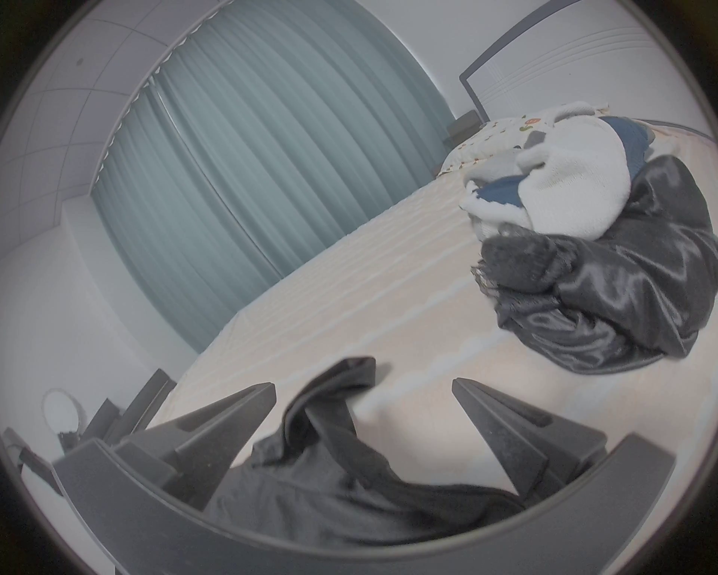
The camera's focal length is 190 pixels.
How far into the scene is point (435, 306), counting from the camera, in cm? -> 18.9 centimeters
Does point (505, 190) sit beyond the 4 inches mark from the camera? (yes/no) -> yes
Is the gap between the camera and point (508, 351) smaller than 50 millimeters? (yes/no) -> no
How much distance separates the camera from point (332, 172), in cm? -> 112.4 centimeters
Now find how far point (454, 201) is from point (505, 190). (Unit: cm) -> 30.9 centimeters
